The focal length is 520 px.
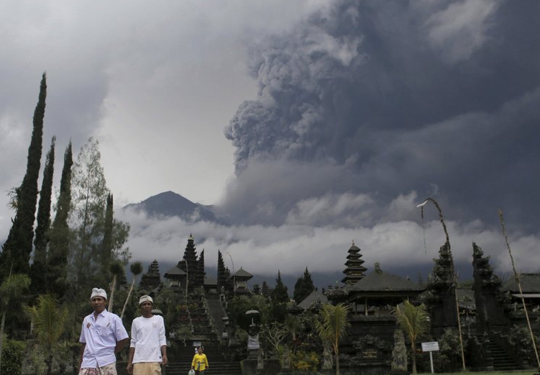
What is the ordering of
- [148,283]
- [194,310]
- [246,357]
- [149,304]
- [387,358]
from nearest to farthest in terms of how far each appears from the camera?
[149,304] < [387,358] < [246,357] < [194,310] < [148,283]

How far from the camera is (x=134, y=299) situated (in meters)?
47.9

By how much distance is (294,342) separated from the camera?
2770 centimetres

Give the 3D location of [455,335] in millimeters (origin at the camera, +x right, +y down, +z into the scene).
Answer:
(9886, 7901, 27390)

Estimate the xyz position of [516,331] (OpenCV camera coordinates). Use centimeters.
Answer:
(1411, 823, 2931)

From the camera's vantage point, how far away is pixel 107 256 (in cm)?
3515

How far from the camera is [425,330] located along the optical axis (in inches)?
1046

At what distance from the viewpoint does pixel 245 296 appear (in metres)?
69.4

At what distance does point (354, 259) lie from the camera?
6724 cm

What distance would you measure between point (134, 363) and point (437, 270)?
84.4 feet

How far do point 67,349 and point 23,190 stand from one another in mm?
15324

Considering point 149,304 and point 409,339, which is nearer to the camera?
point 149,304

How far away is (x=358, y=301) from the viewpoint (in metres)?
37.5

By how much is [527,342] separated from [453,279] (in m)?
5.24

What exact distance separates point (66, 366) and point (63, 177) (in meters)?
18.8

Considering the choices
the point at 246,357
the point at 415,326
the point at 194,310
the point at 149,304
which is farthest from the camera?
the point at 194,310

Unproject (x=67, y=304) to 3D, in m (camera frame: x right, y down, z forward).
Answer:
(-13.15, 7.65, 34.23)

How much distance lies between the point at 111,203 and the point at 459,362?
102 feet

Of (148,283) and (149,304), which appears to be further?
(148,283)

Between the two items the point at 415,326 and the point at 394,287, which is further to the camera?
the point at 394,287

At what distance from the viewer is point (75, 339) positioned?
2873cm

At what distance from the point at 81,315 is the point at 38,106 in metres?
17.5

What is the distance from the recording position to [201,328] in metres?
51.3
